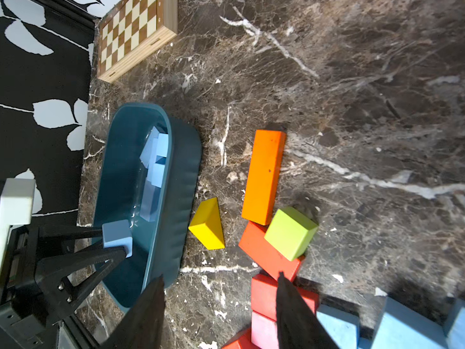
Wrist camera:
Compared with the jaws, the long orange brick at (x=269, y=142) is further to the right in the image.
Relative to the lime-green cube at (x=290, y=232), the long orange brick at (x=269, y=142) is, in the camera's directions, 1cm to the left, 7cm up and 4cm forward.
